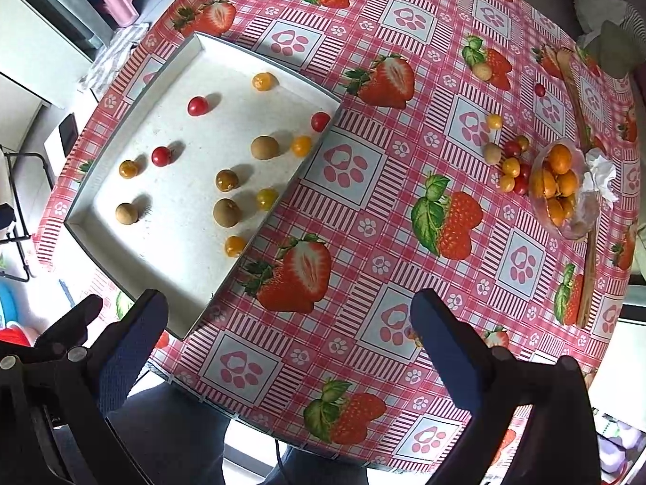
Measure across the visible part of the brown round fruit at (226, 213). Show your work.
Physical size ~ 2.8 cm
Edge pixels: (216, 203), (236, 223)
Apparent size = sqrt((236 - 216)**2 + (223 - 203)**2) = 28 px
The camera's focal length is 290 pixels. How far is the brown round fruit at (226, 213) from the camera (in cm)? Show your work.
Distance = focal length * physical size / apparent size = 290 * 2.8 / 28 = 29.0 cm
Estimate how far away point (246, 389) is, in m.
0.273
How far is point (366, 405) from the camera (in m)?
0.259
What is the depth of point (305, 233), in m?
0.290
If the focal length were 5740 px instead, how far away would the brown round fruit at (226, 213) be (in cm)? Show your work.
Distance = focal length * physical size / apparent size = 5740 * 2.8 / 28 = 574.0 cm
